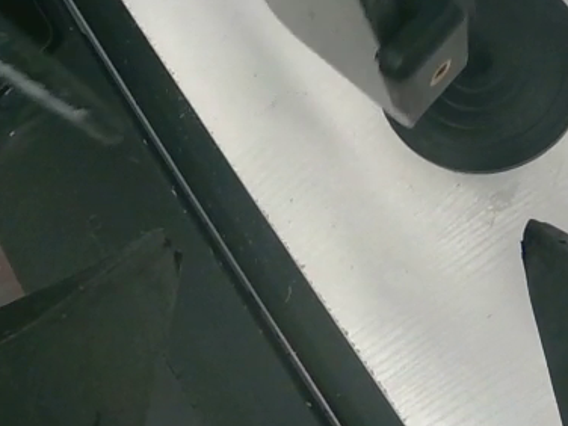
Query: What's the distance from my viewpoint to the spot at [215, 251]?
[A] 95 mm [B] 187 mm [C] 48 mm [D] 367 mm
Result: D
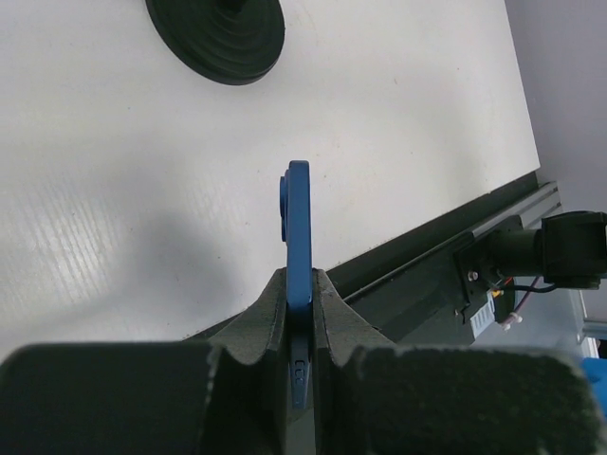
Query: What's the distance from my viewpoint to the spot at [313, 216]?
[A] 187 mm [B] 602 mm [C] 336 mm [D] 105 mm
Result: C
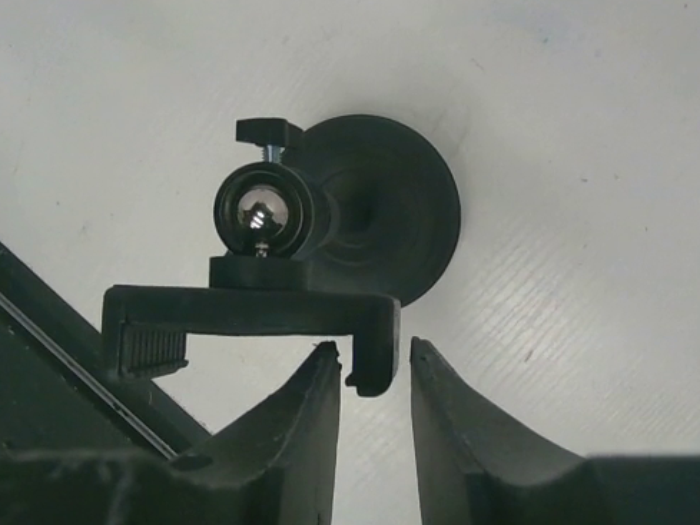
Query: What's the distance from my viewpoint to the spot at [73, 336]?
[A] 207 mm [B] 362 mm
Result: B
